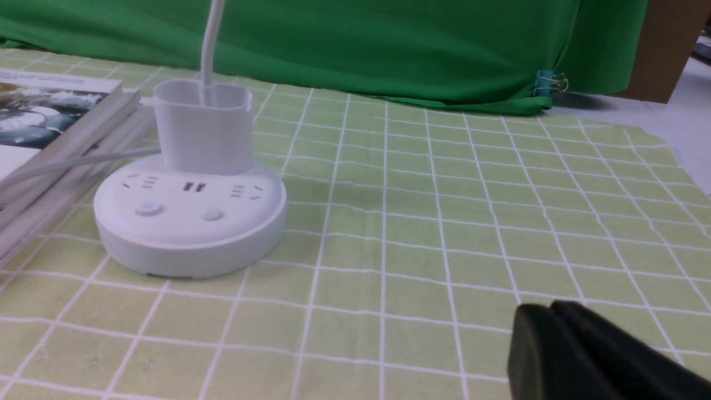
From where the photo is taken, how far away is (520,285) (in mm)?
376

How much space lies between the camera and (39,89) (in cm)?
46.9

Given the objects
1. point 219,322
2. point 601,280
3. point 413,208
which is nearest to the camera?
point 219,322

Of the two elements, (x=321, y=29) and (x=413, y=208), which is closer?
(x=413, y=208)

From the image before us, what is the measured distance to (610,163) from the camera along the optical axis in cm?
57.0

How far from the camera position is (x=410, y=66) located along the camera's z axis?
0.65m

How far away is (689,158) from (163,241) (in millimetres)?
607

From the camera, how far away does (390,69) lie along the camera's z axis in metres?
0.65

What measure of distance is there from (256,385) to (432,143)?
35.9 centimetres

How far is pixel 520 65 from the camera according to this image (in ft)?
2.12

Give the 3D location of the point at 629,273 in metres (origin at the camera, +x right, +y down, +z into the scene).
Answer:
(0.210, 0.051, 0.403)

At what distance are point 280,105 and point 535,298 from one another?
377 mm

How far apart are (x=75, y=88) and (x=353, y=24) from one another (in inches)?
12.46

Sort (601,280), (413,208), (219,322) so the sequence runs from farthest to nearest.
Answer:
(413,208), (601,280), (219,322)

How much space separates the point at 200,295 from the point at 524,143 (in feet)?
1.36

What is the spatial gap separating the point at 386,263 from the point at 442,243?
0.06 m

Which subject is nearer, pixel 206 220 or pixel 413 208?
pixel 206 220

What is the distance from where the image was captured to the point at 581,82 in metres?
0.69

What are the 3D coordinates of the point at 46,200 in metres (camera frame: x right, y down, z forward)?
(-0.240, -0.007, 0.381)

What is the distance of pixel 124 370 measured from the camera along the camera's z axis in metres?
0.28

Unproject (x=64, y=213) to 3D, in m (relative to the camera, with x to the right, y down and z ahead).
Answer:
(-0.226, 0.003, 0.380)

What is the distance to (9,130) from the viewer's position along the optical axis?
0.40 meters

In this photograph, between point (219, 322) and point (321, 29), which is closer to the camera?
point (219, 322)
